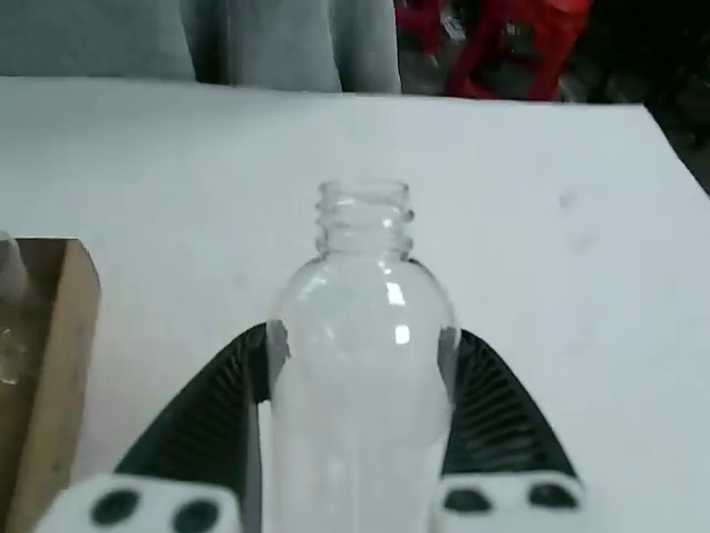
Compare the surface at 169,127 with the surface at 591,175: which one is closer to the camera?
the surface at 169,127
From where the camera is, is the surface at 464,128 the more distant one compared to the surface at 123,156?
yes
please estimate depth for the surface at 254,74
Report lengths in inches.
17.2 inches
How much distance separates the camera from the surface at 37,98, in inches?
15.7 inches
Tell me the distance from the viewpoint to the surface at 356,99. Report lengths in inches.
18.8 inches
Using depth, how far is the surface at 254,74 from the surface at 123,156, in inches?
5.3 inches
